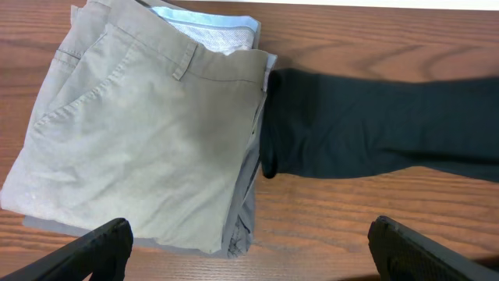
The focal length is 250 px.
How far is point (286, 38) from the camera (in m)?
0.370
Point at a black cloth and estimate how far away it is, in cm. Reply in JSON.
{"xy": [351, 128], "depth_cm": 34.2}
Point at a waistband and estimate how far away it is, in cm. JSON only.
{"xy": [239, 66], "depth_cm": 28.2}
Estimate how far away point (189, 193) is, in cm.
26.0
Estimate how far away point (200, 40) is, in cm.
30.4
